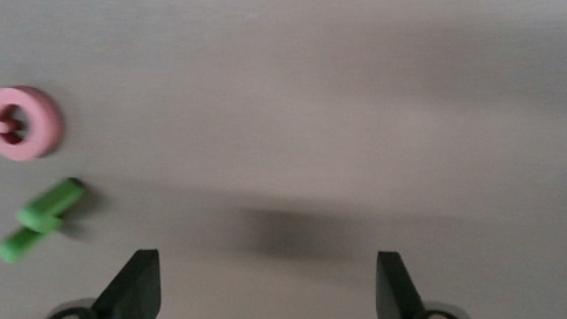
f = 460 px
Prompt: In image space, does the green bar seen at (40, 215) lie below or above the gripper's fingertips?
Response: Above.

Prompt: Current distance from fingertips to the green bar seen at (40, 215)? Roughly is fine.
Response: Roughly 10 cm.

